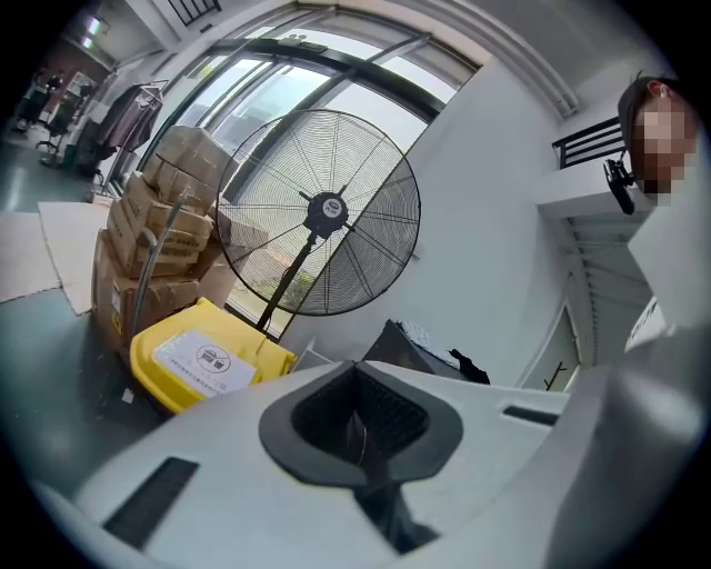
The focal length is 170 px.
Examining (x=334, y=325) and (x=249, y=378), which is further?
(x=334, y=325)

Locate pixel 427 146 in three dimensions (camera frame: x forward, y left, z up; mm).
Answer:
(856, -472, 892)

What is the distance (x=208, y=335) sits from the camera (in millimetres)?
368

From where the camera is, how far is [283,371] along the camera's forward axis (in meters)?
0.481

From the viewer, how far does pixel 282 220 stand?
55.9cm

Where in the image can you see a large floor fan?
[321,212]

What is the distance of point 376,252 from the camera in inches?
26.98

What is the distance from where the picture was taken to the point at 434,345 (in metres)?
0.586

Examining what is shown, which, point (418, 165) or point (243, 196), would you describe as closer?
point (243, 196)

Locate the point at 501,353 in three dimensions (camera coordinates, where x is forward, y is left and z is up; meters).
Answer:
(1.130, -1.301, -0.629)

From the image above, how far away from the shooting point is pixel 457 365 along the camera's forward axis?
20.42 inches

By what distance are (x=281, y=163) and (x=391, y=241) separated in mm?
517

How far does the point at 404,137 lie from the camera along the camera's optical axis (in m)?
1.164

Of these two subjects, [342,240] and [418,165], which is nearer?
[342,240]

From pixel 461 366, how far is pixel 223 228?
100.4cm

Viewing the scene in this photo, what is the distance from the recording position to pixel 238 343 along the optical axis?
0.426m

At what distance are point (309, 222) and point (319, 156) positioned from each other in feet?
0.821

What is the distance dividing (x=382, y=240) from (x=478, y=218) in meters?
0.818
